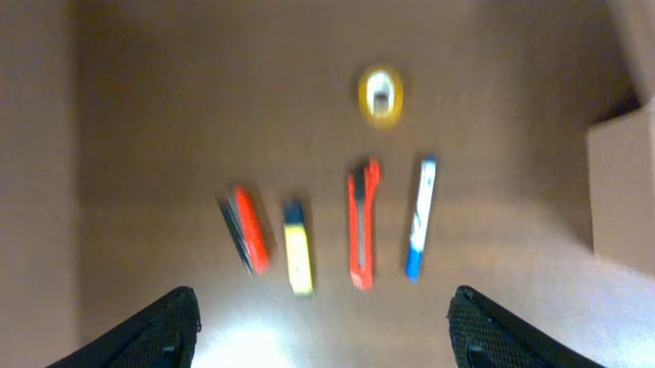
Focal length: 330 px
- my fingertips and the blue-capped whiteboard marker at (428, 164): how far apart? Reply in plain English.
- Around 31 centimeters, I'd say.
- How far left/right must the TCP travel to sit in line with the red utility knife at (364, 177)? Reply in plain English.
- Something like 4 centimeters right.
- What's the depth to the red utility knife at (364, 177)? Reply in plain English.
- 40 centimeters, roughly.
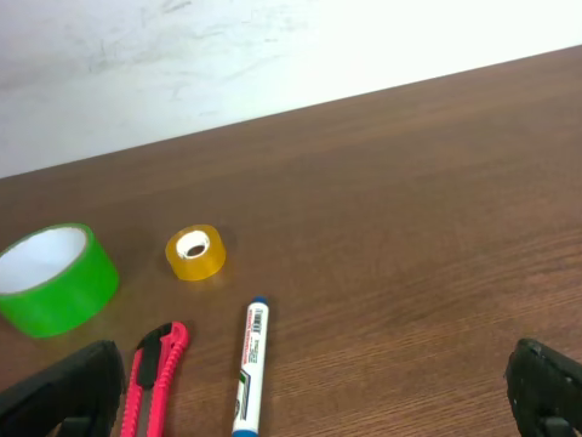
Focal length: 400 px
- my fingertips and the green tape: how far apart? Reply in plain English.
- Around 37 centimeters, I'd say.
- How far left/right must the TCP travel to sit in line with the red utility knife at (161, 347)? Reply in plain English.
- Something like 11 centimeters left.
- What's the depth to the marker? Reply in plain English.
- 27 centimeters, roughly.
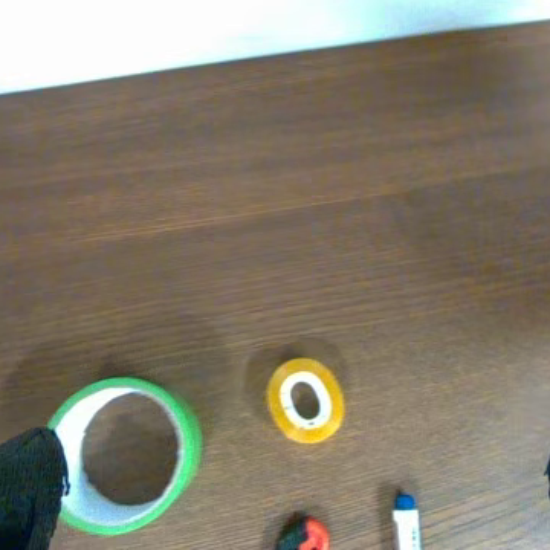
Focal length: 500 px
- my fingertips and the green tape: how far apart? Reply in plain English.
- Around 26 centimeters, I'd say.
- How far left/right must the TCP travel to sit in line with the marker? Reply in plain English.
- Something like 6 centimeters right.
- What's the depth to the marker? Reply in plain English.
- 33 centimeters, roughly.
